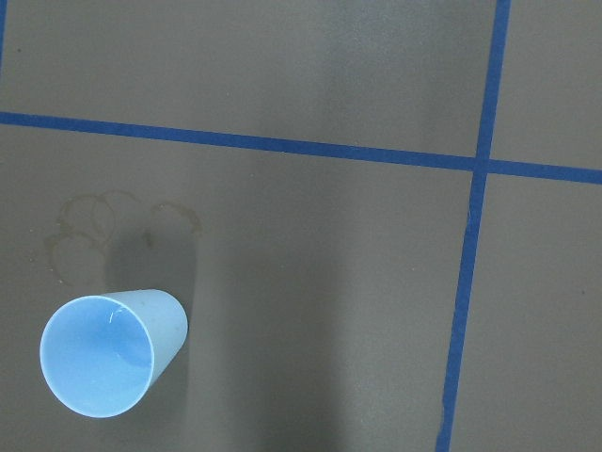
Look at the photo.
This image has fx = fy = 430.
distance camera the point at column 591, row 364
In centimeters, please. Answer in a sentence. It's 31.5 cm away.
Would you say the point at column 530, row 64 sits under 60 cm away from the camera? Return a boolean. True
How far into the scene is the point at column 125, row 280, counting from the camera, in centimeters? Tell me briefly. Somewhere near 35.3 cm.
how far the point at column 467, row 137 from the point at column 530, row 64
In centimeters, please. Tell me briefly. Roughly 6.7 cm in a straight line.
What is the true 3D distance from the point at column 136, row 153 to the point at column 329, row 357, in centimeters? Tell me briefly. 22.2 cm or so.
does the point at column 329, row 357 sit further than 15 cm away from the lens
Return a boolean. True
